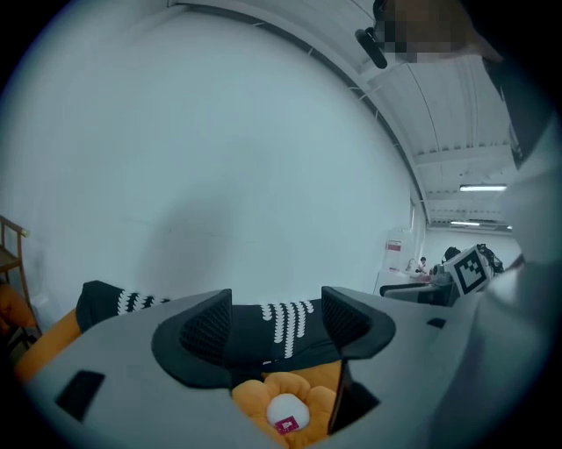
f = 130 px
Would the point at x=241, y=188 be farther from the viewpoint than the point at x=169, y=228? Return a boolean. -> true
Would the point at x=281, y=291 be farther from the viewpoint than the point at x=357, y=113? Return a boolean. -> false
Would the point at x=174, y=120 be farther from the viewpoint than the point at x=292, y=322? Return a boolean. -> false
The point at x=286, y=267 is how far from the camera in mm? No need to be exact. -> 635 mm
Measure the straight-line distance from the point at x=241, y=188 to the point at x=281, y=291. (in mm) No need to be exact. -> 521 mm
Work out how far the point at x=286, y=267 is from the point at x=174, y=120. (in mm) No need to be exact. -> 839 mm
